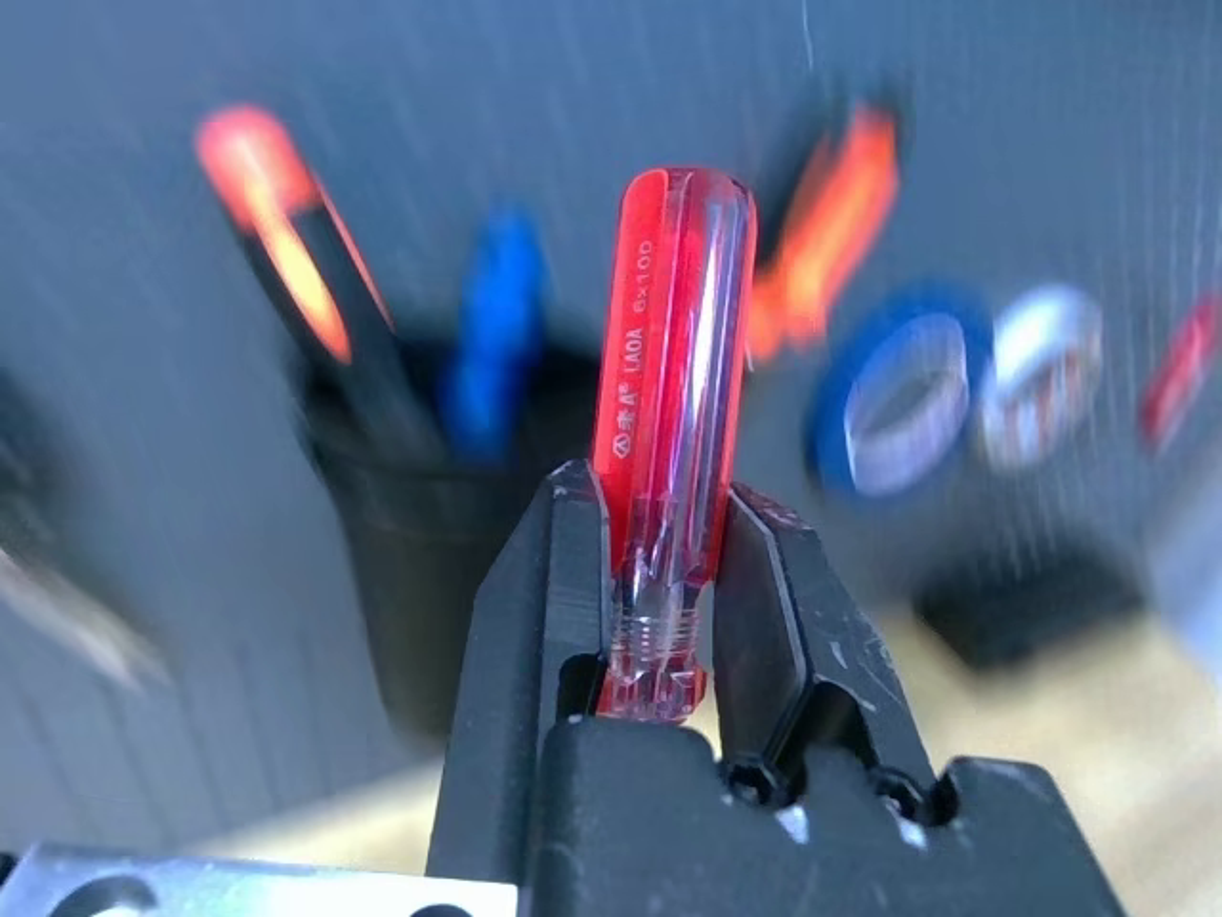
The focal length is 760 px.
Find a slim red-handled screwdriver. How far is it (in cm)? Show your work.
Pixel: (669, 383)
Endpoints: (597, 435), (734, 450)
Span in pixels = √((734 - 597)² + (450 - 435)²) = 138 px
Actual span ≈ 2.2 cm
Distance from the camera = focal length · actual span / span in pixels = 760 · 2.2 / 138 = 12.1 cm
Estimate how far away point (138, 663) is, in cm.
27.6
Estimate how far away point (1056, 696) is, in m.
0.538
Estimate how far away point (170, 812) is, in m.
0.327
